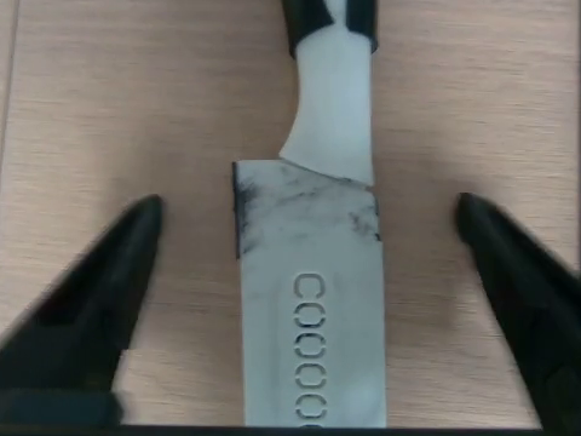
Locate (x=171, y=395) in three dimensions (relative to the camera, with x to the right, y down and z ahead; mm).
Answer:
(-41, 61, 135)

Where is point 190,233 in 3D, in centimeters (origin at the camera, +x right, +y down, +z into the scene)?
(-3.5, 0.5, 13.7)

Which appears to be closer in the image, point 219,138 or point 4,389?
point 4,389

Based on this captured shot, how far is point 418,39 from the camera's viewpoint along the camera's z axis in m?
0.135

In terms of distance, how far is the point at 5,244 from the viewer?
0.441 feet

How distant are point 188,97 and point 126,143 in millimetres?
26

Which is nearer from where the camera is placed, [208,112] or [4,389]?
[4,389]

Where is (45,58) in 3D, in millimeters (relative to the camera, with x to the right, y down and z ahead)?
(-84, -55, 132)

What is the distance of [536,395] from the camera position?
0.087 m

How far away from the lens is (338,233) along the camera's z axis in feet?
0.395

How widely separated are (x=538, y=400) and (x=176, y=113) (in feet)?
0.425

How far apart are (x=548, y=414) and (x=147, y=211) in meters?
0.108

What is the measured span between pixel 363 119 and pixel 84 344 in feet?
0.324

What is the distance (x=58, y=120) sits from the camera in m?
0.133

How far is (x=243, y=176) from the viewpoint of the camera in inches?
4.80

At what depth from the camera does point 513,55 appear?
13.6cm

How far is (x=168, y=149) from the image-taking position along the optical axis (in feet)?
0.445

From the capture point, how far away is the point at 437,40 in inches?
5.32

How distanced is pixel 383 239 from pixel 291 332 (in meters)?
0.045

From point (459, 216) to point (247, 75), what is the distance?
8.6 centimetres

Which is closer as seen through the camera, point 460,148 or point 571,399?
point 571,399
